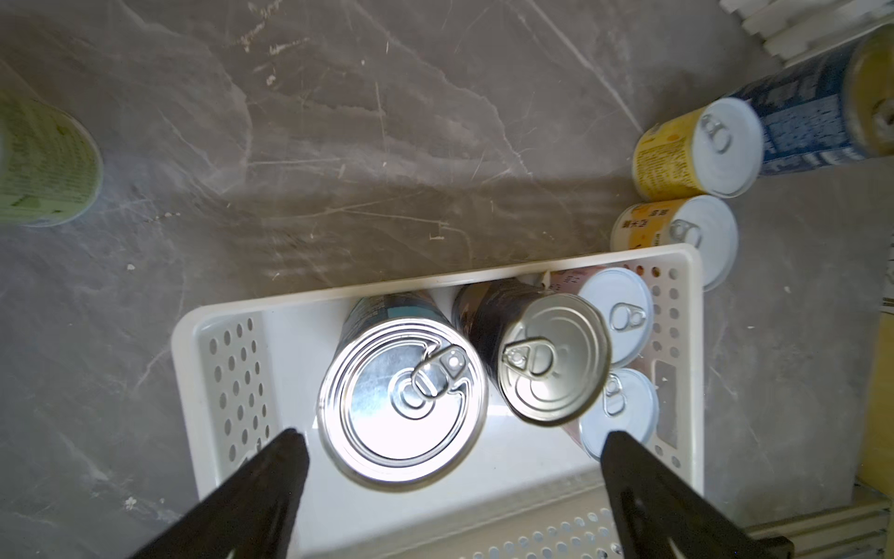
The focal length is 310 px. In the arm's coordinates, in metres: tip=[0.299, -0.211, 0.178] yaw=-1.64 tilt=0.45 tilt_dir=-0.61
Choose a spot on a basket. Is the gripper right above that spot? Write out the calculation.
Basket: pixel (519, 501)
Going straight down, the gripper lands at: (417, 365)
Error right in the picture ≈ 0.116 m
Error up in the picture ≈ -0.181 m
Picture right, in the arm's axes = (cos(yaw), sin(yaw)) = (cos(-1.64), sin(-1.64)) = (-0.069, -0.998)
Picture up, in the arm's axes = (-sin(yaw), cos(yaw)) = (0.998, -0.069)
Move = error right * picture right + error up * picture up = 0.116 * (-0.069, -0.998) + (-0.181) * (0.998, -0.069) = (-0.189, -0.103) m
Goal = tip + move = (0.299, -0.211) + (-0.189, -0.103) = (0.110, -0.314) m
Distance to move = sqrt((-0.189)^2 + (-0.103)^2) = 0.215 m
Lined up (within 0.02 m)? 0.215 >= 0.02, so no
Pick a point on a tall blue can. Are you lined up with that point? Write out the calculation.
Tall blue can: pixel (811, 126)
Going straight down, the gripper lands at: (417, 365)
Error right in the picture ≈ 0.311 m
Error up in the picture ≈ 0.142 m
Picture right, in the arm's axes = (cos(yaw), sin(yaw)) = (cos(-1.64), sin(-1.64)) = (-0.069, -0.998)
Picture up, in the arm's axes = (-sin(yaw), cos(yaw)) = (0.998, -0.069)
Move = error right * picture right + error up * picture up = 0.311 * (-0.069, -0.998) + 0.142 * (0.998, -0.069) = (0.120, -0.320) m
Goal = tip + move = (0.299, -0.211) + (0.120, -0.320) = (0.419, -0.531) m
Distance to move = sqrt(0.120^2 + (-0.320)^2) = 0.342 m
Lined up (within 0.02 m)? 0.342 >= 0.02, so no
